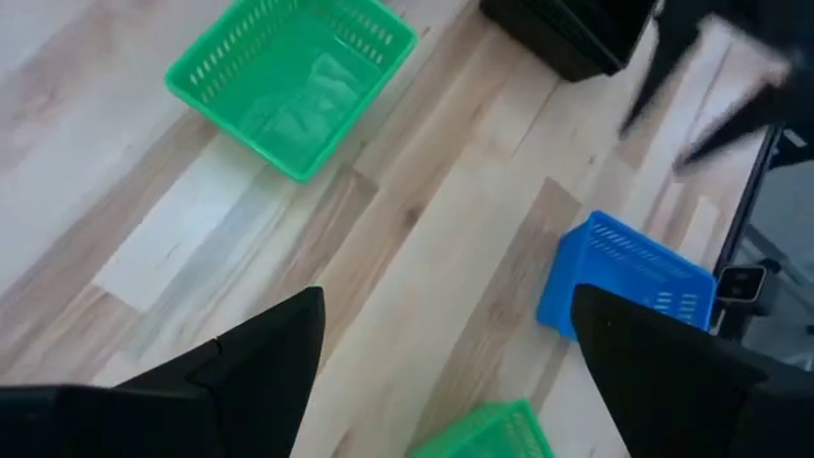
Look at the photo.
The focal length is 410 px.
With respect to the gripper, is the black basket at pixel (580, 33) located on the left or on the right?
right
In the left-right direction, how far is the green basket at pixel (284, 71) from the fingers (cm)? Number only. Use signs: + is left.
11.9
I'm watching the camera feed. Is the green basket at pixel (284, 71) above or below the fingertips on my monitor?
above
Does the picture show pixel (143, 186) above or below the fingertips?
above
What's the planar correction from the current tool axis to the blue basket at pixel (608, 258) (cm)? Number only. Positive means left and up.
(-19.3, -11.4)
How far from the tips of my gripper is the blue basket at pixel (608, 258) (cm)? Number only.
37.0
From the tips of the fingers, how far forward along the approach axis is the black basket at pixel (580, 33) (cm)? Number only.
32.0
